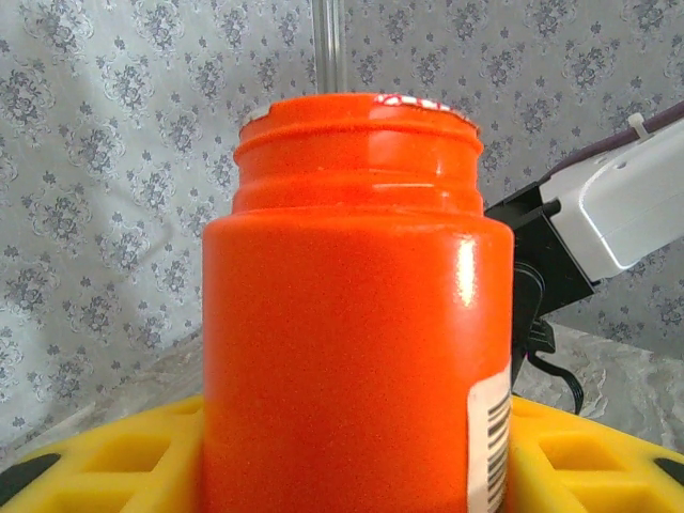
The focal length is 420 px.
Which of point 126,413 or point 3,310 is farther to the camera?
point 126,413

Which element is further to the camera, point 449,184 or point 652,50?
point 652,50

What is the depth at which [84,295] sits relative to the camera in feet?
1.682

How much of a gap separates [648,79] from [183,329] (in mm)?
727

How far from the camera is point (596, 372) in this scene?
54.1 cm

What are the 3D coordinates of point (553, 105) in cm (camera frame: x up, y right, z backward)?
(21.7, 29.4, -59.4)

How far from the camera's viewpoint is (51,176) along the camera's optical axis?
0.458m

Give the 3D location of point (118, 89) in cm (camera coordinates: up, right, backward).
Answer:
(20.0, -27.3, -49.5)

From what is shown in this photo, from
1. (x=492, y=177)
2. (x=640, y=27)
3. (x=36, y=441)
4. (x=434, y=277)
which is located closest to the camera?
(x=434, y=277)

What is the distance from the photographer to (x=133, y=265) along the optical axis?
557mm

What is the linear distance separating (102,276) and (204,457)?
1.783 feet

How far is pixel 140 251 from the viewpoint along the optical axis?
562mm

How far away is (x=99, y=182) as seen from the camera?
1.640 ft

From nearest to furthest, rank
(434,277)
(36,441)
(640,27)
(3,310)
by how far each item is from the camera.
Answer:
(434,277)
(3,310)
(36,441)
(640,27)

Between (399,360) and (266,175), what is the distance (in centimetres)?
3.2

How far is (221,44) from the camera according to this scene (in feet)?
1.948

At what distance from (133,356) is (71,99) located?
0.337m

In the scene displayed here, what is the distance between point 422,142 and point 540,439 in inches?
1.95

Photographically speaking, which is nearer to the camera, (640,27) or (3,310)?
(3,310)

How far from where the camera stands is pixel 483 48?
0.620m

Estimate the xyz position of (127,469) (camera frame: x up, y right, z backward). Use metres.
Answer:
(-0.035, -0.036, -0.068)

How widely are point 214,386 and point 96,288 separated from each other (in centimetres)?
55.1

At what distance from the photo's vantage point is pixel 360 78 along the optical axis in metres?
0.753
